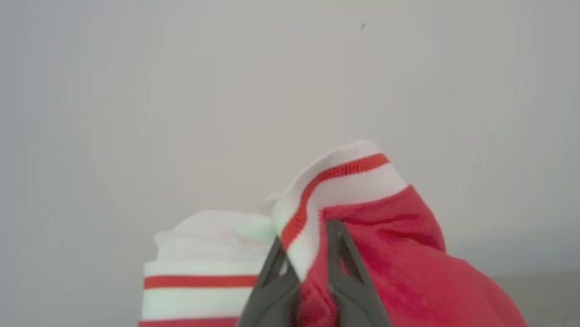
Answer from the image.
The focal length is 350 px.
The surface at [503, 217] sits 500 mm from the camera.
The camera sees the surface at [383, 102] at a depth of 432 mm.
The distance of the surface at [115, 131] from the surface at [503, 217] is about 557 mm.
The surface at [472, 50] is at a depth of 389 mm.
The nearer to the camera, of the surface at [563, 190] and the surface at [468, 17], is the surface at [468, 17].
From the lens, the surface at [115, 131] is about 475 mm away.
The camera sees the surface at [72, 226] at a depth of 507 mm.
